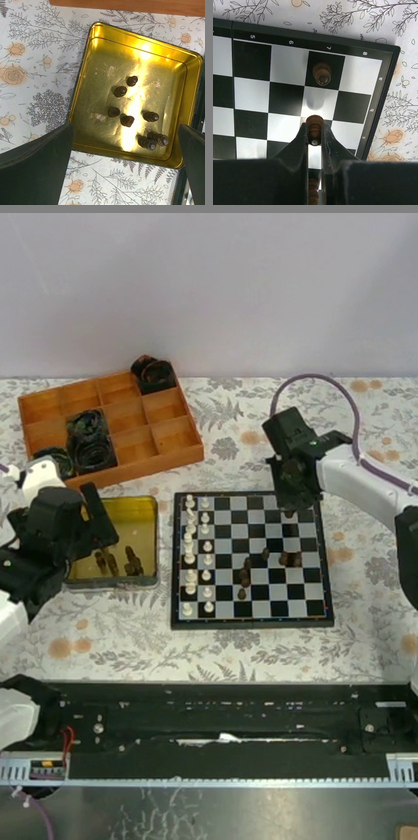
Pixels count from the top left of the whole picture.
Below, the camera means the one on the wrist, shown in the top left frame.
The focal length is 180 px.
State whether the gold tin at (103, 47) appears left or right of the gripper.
left
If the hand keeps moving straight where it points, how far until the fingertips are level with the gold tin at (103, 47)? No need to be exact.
about 17 centimetres
